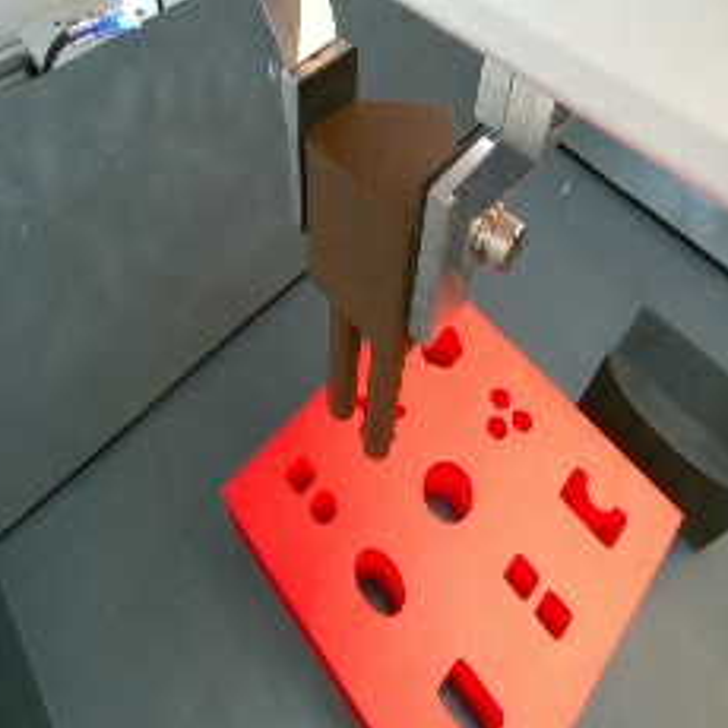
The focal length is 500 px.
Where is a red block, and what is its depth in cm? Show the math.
Pixel: (466, 590)
Edge pixels: (334, 673), (587, 425)
Size in pixels = √((587 − 334)² + (673 − 425)²) = 354 px
True size ≈ 22.7 cm
Depth = focal length × true size ÷ size in pixels = 500 × 22.7 ÷ 354 = 32.1 cm
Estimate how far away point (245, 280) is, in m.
0.458
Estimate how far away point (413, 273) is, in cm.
12.8
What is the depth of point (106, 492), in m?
0.395
